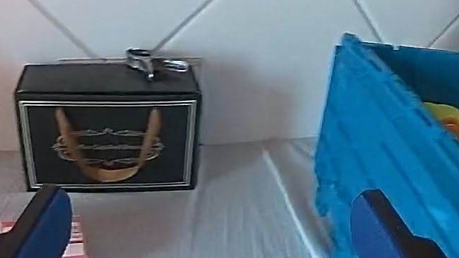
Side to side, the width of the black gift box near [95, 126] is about 28 cm.
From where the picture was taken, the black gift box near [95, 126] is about 66 cm away.
